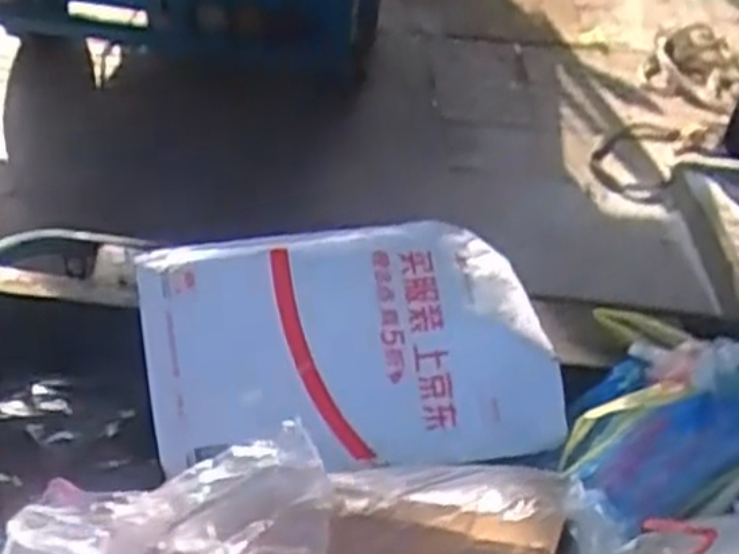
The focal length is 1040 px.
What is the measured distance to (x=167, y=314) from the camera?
1.113 meters

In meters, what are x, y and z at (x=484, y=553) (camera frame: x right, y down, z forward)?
(0.098, 0.235, 0.876)

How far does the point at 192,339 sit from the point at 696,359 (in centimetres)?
51.0

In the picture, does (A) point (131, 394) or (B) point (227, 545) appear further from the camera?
(A) point (131, 394)

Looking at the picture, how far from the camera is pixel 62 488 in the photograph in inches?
38.66

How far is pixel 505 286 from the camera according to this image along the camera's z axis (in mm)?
1144

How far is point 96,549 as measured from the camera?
906mm

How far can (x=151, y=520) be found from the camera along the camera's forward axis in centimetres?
90.2

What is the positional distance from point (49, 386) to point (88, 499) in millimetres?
179

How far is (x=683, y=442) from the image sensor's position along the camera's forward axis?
40.10 inches

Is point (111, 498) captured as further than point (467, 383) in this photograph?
No

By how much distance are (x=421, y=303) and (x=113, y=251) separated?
1.168 feet

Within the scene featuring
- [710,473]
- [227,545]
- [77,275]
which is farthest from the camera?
[77,275]

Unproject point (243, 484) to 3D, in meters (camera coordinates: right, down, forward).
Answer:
(-0.107, 0.177, 0.876)

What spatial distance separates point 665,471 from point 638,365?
0.118 m

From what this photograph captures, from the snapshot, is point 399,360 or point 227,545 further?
point 399,360

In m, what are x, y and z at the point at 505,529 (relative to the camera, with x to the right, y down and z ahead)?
(0.114, 0.213, 0.871)

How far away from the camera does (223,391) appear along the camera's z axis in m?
1.052

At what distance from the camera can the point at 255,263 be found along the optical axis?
3.604ft

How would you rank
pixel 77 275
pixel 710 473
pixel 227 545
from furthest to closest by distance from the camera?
pixel 77 275
pixel 710 473
pixel 227 545

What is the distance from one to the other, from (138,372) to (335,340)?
8.73 inches

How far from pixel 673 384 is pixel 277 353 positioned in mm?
393

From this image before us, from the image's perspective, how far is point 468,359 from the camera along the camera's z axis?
111.0cm
